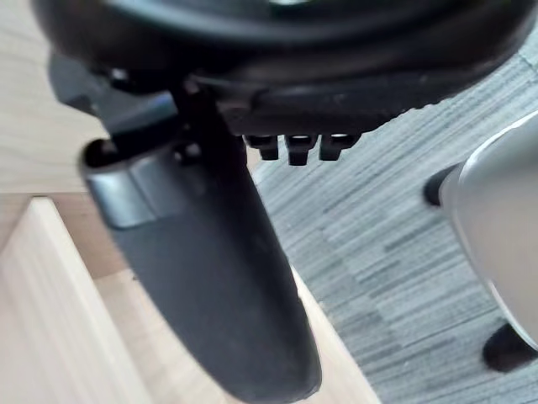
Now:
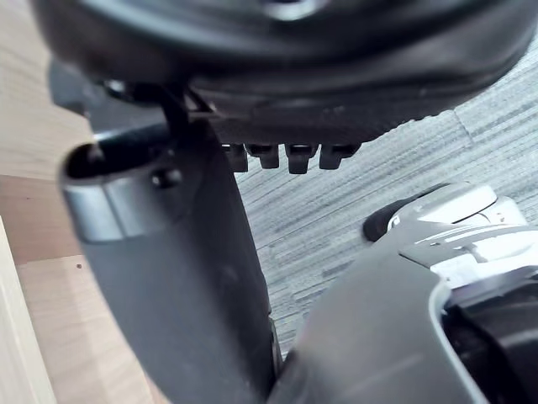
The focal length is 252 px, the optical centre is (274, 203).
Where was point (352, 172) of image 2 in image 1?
[401, 133]
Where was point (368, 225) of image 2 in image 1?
[431, 186]
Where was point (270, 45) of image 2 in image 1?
moved
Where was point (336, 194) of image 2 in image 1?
[387, 161]
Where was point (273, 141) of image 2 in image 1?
on the gripper
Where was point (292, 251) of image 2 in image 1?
[346, 230]
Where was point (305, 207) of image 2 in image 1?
[353, 181]
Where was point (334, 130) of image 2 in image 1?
on the gripper
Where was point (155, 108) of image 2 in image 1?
moved
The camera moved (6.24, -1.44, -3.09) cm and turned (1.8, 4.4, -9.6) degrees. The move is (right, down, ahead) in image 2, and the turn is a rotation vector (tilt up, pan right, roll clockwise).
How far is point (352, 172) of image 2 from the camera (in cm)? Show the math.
Match in image 1: (401, 133)
Lens distortion: small
Corrected for the turn = (401, 133) rotated by (-1.8, -4.4, 9.6) degrees = (386, 163)
Parallax in x = 386 - 352 = 34 px
Pixels from centre = 386 - 274 = 112 px
Depth = (focal length × move right - pixels from centre × move ahead) / parallax = (252 × 6.24 - 112 × (-3.09)) / 34 = (1572.48 - (-346.08)) / 34 = 1918.56 / 34 = 56.4 cm
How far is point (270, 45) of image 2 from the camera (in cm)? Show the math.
Match in image 1: it moved, so can't triangulate
Depth by eye ≈ 4.6 cm
